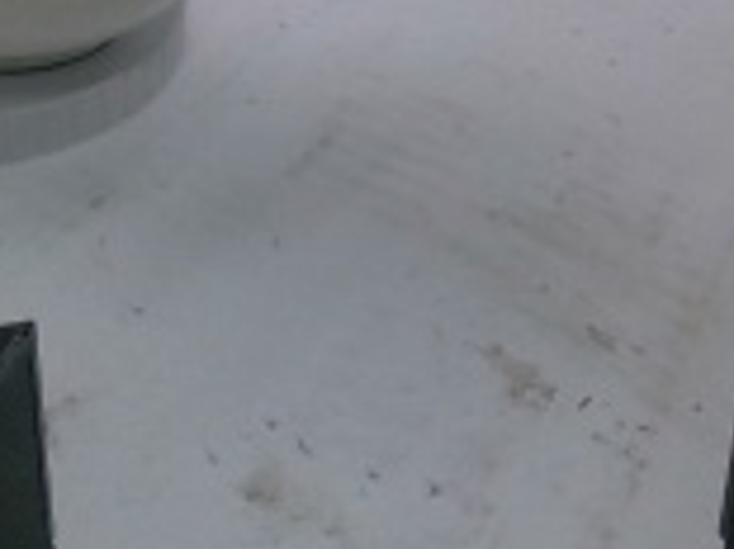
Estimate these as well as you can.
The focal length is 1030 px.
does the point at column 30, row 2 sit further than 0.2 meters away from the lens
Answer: Yes
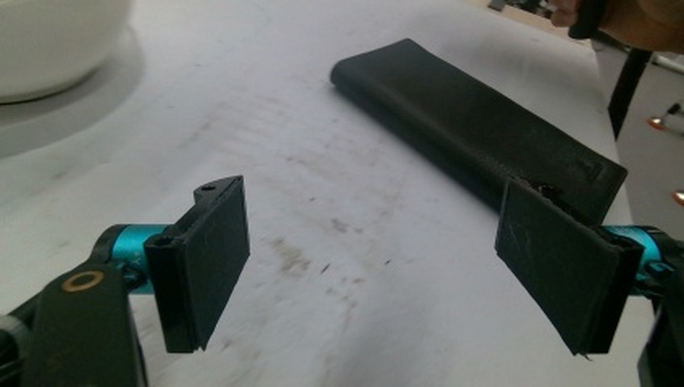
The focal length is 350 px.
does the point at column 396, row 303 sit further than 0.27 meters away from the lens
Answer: No
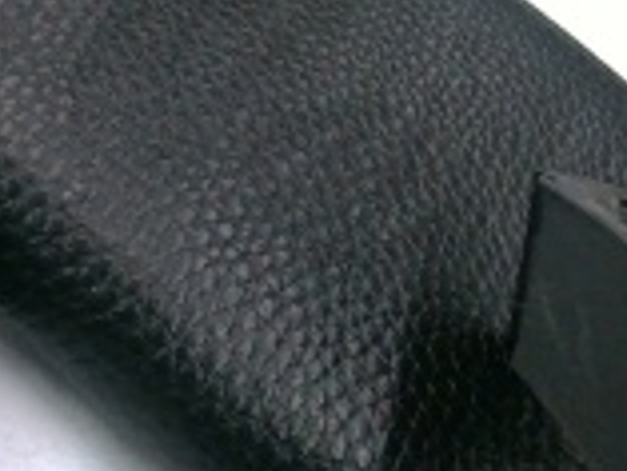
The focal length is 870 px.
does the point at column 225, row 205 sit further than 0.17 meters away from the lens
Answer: No
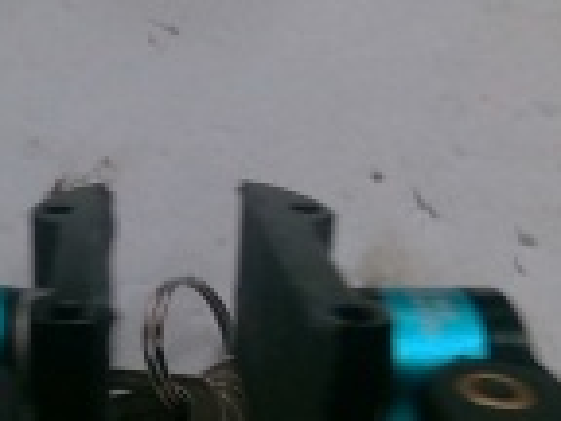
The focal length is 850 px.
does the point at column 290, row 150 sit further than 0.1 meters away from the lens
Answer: Yes
